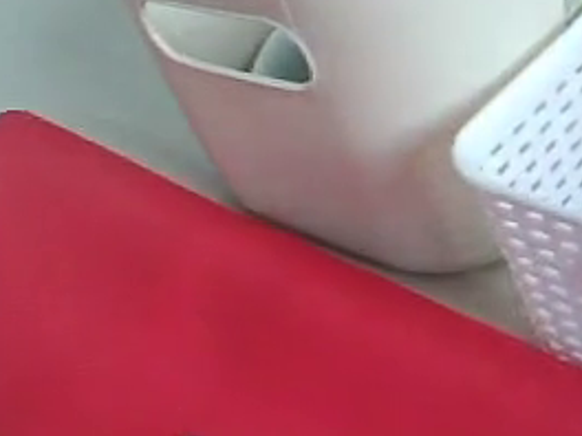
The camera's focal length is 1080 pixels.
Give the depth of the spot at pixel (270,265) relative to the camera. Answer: 0.412 m
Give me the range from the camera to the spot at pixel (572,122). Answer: 0.339 m
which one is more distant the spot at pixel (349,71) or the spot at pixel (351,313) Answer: the spot at pixel (351,313)
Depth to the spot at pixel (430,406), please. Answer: 0.349 m
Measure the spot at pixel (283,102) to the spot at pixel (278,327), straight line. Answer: 0.084 m
